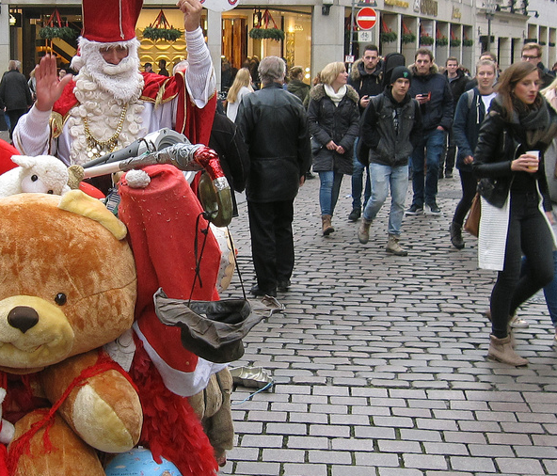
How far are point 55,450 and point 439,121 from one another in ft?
34.1

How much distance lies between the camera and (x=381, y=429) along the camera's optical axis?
17.4ft

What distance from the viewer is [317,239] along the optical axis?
11.6m

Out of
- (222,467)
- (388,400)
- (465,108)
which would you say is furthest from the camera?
(465,108)

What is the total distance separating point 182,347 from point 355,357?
3.87 meters

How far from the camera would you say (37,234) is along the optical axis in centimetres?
277

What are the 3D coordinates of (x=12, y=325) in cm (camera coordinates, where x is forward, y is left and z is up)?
(265, 71, -23)

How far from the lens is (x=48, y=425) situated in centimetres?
280

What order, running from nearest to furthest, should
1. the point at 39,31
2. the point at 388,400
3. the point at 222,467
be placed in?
the point at 222,467
the point at 388,400
the point at 39,31

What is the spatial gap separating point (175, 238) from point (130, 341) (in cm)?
34

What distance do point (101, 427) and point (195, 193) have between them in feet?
2.74

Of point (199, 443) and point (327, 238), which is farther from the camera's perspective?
point (327, 238)

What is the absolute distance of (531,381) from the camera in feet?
20.6

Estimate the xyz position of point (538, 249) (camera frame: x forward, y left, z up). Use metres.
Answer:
(6.50, -1.62, -0.07)

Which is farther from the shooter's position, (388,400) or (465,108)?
(465,108)

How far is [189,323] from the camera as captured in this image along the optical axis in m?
2.71

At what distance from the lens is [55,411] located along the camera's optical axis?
2817 mm

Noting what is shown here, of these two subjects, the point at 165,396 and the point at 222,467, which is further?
the point at 222,467

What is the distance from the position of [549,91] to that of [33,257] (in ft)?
17.7

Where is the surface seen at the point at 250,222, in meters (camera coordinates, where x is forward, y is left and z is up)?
(8.45, 0.24, 0.13)

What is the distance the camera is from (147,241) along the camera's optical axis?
292cm

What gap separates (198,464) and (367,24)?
19.3 meters

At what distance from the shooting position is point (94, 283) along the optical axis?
2.80 metres
